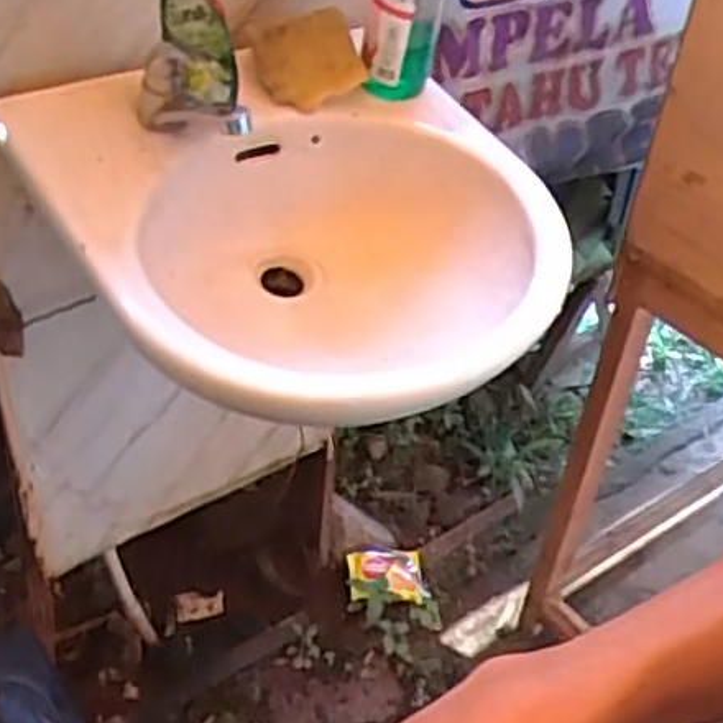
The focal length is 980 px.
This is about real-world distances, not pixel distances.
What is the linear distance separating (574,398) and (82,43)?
1.464 m

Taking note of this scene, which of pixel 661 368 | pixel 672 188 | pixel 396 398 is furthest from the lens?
pixel 661 368

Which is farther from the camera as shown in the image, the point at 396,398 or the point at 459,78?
the point at 459,78

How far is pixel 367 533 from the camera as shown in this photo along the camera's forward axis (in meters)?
1.709

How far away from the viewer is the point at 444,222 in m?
0.955

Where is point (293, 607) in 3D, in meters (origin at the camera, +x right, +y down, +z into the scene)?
(-0.113, 0.407, 1.641)

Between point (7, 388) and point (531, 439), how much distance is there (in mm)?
1154

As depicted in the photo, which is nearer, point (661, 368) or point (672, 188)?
point (672, 188)

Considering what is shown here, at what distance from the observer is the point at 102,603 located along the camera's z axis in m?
1.629

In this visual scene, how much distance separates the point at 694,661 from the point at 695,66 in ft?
2.721

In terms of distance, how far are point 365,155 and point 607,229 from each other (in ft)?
4.179

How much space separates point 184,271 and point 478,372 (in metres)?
0.296

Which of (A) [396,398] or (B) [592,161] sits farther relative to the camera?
(B) [592,161]

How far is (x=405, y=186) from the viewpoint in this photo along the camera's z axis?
37.93 inches

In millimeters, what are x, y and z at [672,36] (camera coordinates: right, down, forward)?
(541, -564, 1691)

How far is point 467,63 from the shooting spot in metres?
1.408

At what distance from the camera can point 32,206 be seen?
0.916 metres

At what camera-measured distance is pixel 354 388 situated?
2.379 feet

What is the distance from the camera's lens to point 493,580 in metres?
1.768

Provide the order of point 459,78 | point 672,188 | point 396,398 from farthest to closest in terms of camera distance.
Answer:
point 459,78, point 672,188, point 396,398

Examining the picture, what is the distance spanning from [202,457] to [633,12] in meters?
1.014

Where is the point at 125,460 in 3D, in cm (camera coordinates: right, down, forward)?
(-30.4, 12.8, 127.2)

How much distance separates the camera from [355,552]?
1.681 meters
